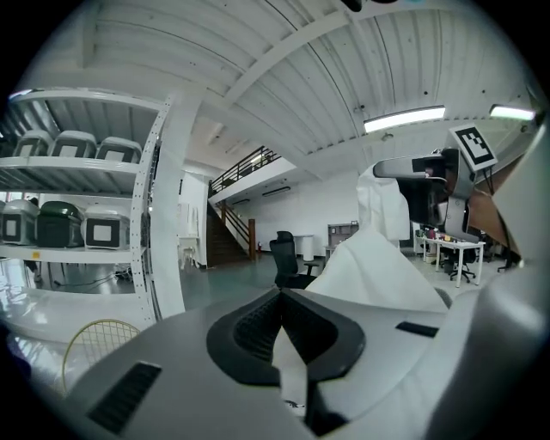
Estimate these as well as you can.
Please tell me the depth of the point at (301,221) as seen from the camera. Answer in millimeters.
4267
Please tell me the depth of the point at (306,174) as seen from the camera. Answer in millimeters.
3770
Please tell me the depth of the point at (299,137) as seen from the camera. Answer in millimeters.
2179
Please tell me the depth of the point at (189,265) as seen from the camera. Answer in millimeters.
2993
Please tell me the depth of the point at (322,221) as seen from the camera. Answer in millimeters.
3806
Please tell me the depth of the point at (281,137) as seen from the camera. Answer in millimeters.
2132
